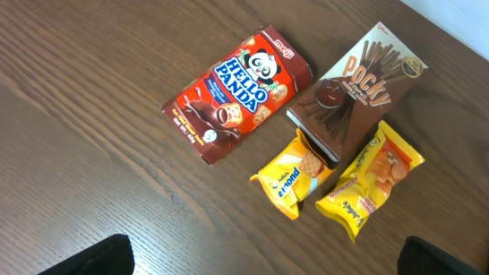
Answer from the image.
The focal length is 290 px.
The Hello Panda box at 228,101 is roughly 7.3 cm across.
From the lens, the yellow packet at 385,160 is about 29.8 cm away.
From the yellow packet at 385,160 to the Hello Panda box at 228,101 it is 17.0 cm.
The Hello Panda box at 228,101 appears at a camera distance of 28.3 cm.
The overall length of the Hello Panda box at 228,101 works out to 13.9 cm.
